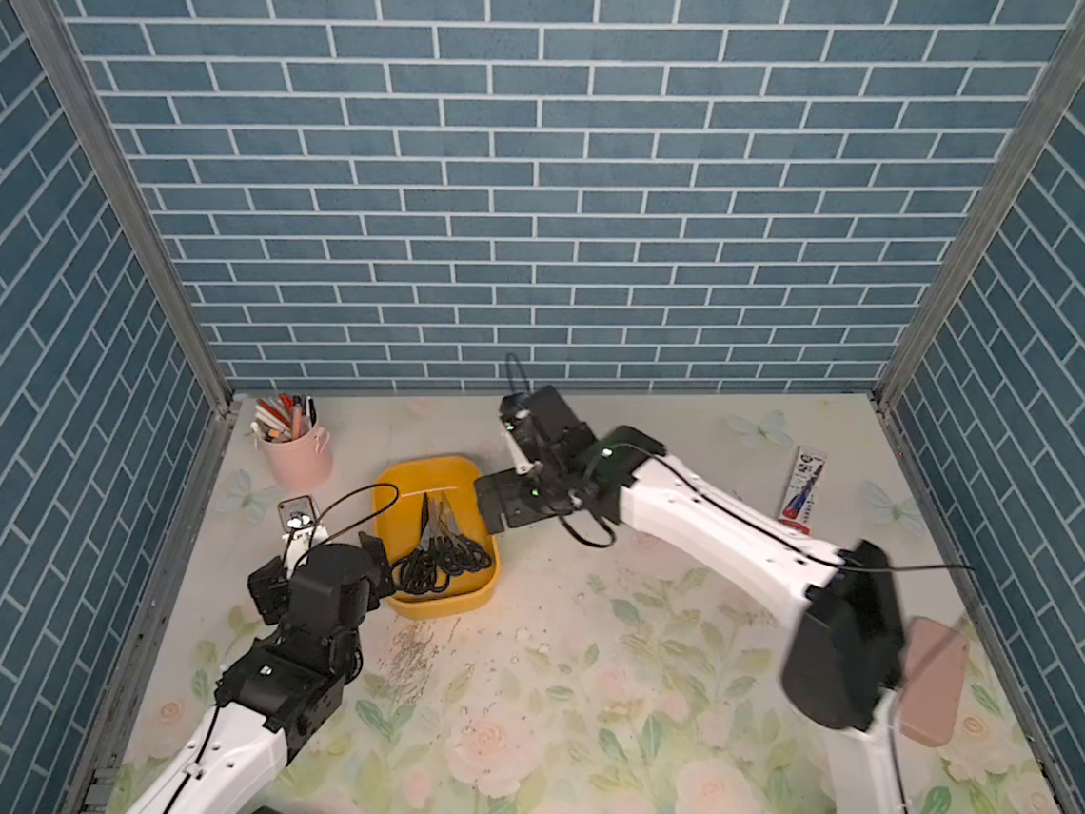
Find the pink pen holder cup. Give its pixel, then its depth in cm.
(304, 463), 107.1 cm
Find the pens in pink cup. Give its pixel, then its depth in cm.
(285, 417), 106.2 cm
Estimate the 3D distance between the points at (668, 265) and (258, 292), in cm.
64.4
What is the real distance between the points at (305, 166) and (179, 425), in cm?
47.7
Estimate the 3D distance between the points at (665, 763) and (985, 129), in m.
0.911
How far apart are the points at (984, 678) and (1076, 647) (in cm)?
11.2
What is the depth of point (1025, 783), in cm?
83.6
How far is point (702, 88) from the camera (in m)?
0.871
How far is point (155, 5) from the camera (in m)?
0.798
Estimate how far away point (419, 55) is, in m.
0.840
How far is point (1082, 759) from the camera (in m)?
0.848
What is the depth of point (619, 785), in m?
0.826
